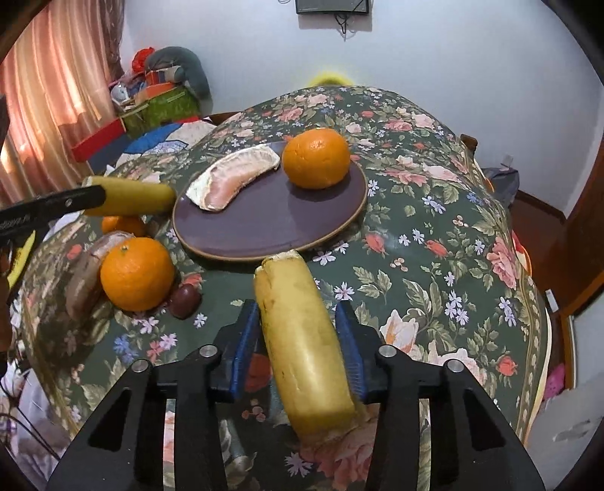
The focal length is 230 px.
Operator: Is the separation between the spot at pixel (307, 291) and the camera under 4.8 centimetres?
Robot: no
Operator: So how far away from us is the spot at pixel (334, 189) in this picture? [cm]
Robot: about 22.2 centimetres
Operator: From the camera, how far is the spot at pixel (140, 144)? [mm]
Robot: about 782 millimetres
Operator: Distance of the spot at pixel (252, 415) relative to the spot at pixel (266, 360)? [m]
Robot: about 0.035 metres
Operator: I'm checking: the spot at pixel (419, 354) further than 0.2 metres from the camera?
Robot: no
